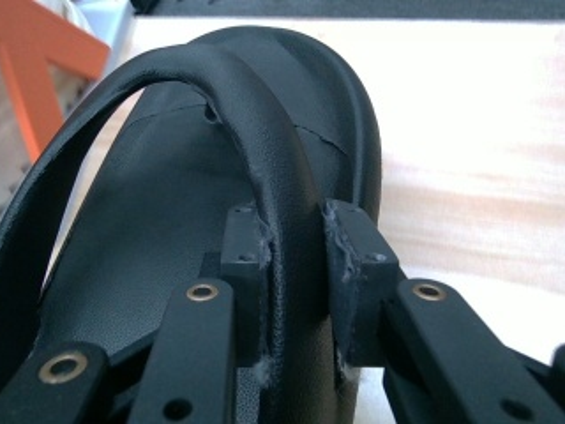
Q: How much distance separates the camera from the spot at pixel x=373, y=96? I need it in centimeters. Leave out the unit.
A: 25.0
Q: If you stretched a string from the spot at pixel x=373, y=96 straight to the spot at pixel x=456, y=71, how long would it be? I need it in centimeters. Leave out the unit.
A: 5.5
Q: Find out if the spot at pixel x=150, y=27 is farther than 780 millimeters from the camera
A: no
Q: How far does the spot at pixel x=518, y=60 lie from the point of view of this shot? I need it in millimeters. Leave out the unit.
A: 249
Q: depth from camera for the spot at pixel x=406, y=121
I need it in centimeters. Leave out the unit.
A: 23.6
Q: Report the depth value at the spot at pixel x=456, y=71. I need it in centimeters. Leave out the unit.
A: 25.1
